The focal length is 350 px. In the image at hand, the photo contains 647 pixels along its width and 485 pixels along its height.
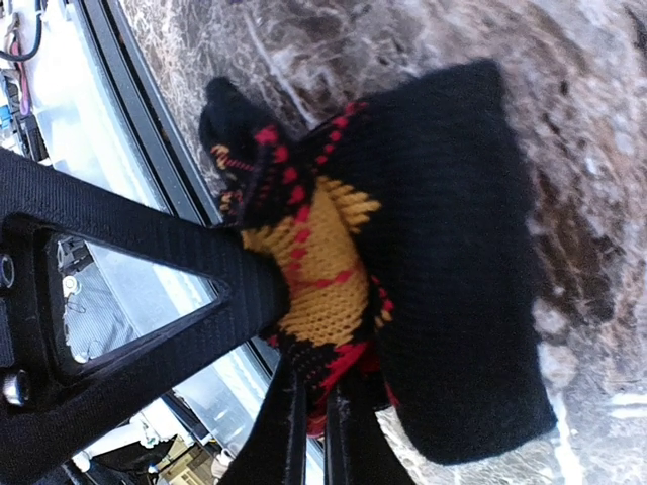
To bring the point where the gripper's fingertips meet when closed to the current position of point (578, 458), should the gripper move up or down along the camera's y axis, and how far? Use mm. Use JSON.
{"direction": "down", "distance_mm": 30}

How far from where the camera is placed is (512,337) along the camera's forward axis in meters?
0.06

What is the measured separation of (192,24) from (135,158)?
9.8 cm

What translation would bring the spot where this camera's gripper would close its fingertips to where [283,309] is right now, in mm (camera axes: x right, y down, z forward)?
(-8, -14, 1)

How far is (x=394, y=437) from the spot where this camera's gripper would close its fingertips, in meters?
0.07

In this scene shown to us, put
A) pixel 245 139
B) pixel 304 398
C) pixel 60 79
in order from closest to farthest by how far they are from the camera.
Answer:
1. pixel 304 398
2. pixel 245 139
3. pixel 60 79

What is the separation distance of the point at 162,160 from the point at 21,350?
0.367 feet

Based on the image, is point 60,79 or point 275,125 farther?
point 60,79

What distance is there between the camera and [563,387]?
6.2cm

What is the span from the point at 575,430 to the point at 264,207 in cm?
9.7

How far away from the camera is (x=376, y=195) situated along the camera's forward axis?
0.223 ft

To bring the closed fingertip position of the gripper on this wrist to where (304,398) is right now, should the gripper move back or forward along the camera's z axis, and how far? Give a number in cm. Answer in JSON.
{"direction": "back", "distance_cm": 1.8}

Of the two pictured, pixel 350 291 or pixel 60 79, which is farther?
pixel 60 79

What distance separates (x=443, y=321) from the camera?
2.58 inches

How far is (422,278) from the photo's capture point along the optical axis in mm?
66

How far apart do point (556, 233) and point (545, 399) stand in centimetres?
4.3

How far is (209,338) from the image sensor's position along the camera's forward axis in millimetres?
71

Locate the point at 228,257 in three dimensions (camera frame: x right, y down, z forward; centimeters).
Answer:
(-1.9, 0.3, 7.6)

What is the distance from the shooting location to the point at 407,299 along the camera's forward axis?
69 millimetres

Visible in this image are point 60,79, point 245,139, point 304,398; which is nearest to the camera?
point 304,398

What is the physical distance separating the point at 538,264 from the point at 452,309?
0.064ft

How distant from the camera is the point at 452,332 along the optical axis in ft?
0.21

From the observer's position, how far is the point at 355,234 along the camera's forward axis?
0.07m

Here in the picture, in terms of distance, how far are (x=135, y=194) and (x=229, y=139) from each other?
0.12 m

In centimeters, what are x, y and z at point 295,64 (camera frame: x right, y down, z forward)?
(-0.4, -4.1, 7.3)

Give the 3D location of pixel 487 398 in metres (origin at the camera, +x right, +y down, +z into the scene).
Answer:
(0.039, 0.035, 0.066)
